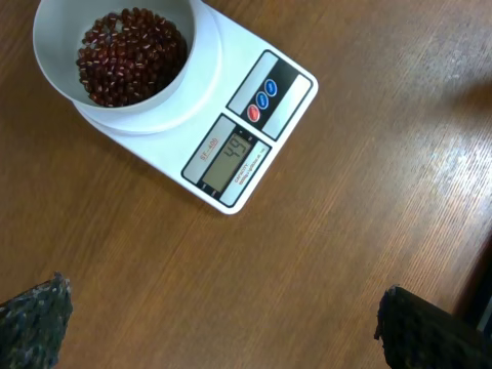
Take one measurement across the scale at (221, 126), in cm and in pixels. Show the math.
Actual size: about 15.1 cm
Edges: (151, 164), (242, 28)
Size in the image = sqrt((242 - 151)^2 + (164 - 28)^2) = 164 px
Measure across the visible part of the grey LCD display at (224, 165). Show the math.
Actual size: about 5.2 cm
Edges: (211, 185), (243, 138)
Size in the image = sqrt((243 - 211)^2 + (185 - 138)^2) = 57 px
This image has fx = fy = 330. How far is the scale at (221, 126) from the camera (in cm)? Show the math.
Distance from the camera = focal length * actual size / size in the image = 330 * 15.1 / 164 = 30.4 cm
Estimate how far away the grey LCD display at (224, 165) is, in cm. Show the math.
Distance from the camera = focal length * actual size / size in the image = 330 * 5.2 / 57 = 30.1 cm
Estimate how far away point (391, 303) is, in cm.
9.4
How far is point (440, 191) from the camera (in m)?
0.315
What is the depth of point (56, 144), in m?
0.321
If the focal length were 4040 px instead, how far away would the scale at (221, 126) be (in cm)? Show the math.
Distance from the camera = focal length * actual size / size in the image = 4040 * 15.1 / 164 = 372.0 cm
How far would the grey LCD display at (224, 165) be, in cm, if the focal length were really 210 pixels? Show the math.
Distance from the camera = focal length * actual size / size in the image = 210 * 5.2 / 57 = 19.2 cm
